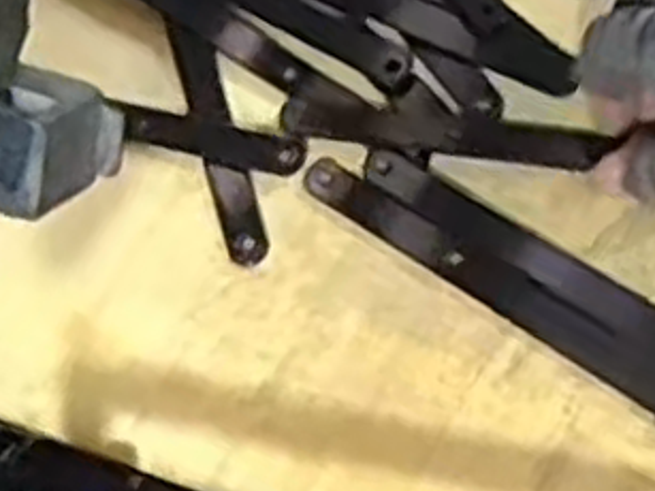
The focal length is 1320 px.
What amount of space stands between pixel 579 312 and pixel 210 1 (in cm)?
19.8

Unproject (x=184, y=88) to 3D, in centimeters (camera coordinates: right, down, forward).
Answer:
(-5.6, -6.2, 51.9)

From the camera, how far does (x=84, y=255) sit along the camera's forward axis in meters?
0.495

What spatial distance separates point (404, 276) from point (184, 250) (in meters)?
0.083

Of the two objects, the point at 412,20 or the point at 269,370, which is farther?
the point at 412,20

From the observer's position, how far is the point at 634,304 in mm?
459

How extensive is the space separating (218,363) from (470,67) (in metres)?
0.149

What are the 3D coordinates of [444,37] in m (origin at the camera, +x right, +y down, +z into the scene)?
(0.046, -0.081, 0.510)

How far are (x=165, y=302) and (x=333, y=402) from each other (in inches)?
2.94

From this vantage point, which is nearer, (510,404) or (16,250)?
(510,404)

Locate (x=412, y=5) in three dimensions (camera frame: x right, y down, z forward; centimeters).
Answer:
(3.4, -9.5, 51.7)

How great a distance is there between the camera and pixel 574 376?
0.450 metres

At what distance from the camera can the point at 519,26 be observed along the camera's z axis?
0.511 metres

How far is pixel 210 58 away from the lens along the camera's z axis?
523mm

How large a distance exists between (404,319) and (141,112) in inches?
5.40

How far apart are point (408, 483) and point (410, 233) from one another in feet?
0.304

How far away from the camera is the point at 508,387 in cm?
45.2

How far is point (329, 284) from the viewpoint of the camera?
0.479 meters

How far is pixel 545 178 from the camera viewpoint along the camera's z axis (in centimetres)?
48.7

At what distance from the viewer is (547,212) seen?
0.480m
